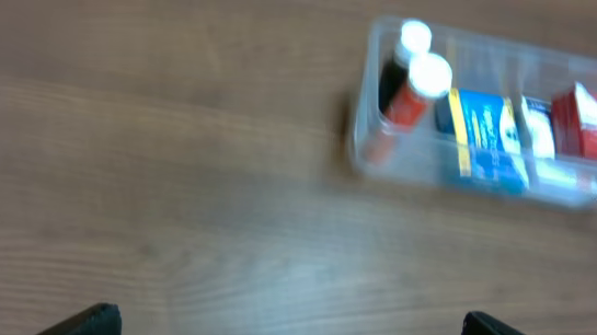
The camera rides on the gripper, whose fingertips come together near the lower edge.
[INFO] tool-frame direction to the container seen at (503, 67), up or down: up
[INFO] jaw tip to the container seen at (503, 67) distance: 16.2 in
